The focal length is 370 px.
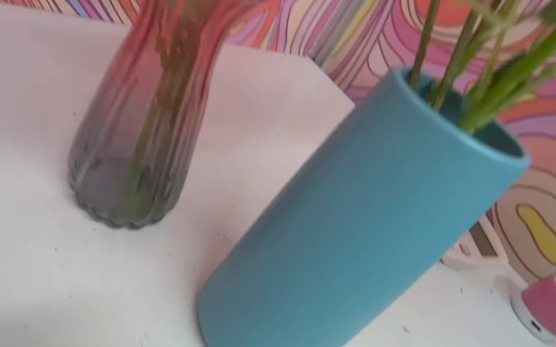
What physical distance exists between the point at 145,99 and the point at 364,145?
14.3cm

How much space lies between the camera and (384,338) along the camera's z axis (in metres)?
0.394

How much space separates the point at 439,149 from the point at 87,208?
252 mm

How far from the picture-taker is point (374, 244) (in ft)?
0.651

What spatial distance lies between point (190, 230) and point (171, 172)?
0.276 ft

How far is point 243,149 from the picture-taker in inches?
19.16

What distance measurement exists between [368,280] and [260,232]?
0.066 meters

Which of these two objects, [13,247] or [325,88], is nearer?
[13,247]

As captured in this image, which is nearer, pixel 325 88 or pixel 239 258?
pixel 239 258

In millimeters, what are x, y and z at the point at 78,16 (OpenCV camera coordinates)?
(-313, -233, 536)

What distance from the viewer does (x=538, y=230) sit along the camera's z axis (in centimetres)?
69.0

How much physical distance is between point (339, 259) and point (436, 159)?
0.212 ft

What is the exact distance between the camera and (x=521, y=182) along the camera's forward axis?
70.1cm

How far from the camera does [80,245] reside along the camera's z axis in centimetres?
26.9

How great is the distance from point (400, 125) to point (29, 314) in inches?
9.54

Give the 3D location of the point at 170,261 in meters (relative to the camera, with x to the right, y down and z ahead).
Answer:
(-0.093, 0.071, 0.310)

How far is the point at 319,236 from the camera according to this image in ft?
0.683

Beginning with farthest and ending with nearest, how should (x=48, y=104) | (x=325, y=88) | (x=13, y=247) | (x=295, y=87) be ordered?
(x=325, y=88), (x=295, y=87), (x=48, y=104), (x=13, y=247)

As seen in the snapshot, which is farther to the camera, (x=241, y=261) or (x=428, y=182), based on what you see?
(x=241, y=261)

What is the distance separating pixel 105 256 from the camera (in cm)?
27.5

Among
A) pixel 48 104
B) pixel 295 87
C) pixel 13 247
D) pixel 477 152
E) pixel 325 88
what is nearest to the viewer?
pixel 477 152

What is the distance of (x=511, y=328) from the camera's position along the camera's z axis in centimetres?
53.1

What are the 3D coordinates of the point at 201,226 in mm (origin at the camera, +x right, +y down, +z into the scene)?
(-75, 48, 357)
